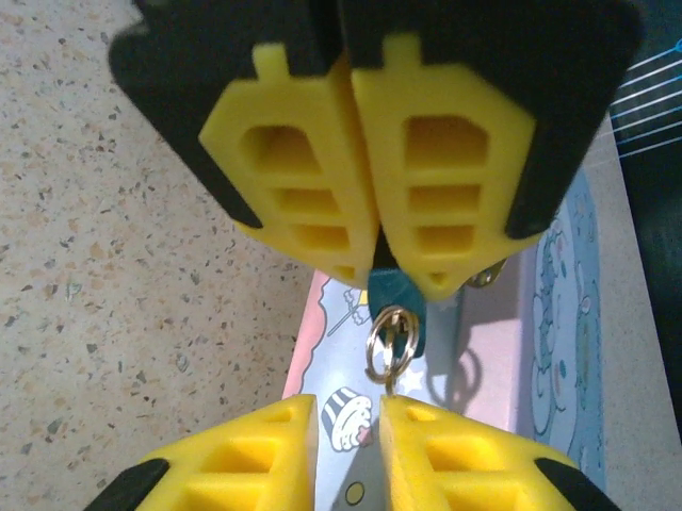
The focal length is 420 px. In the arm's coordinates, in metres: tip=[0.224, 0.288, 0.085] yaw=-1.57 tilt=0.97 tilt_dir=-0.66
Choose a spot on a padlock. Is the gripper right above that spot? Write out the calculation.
Padlock: at (393, 291)
Where the gripper would land: (209, 397)
Offset right in the image ≈ -0.002 m
Offset up in the image ≈ 0.025 m
Image right, in the arm's axes = (cos(yaw), sin(yaw)) = (cos(-1.57), sin(-1.57)) = (0.001, -1.000)
Image up, in the arm's axes = (-sin(yaw), cos(yaw)) = (1.000, 0.001)
Move = offset right * image right + offset up * image up = -0.002 * (0.001, -1.000) + 0.025 * (1.000, 0.001) = (0.025, 0.002) m
New position = tip + move = (0.224, 0.288) + (0.025, 0.002) = (0.249, 0.290) m
Distance to move = sqrt(0.025^2 + 0.002^2) = 0.025 m
Lined up (within 0.02 m)? 0.025 >= 0.02, so no
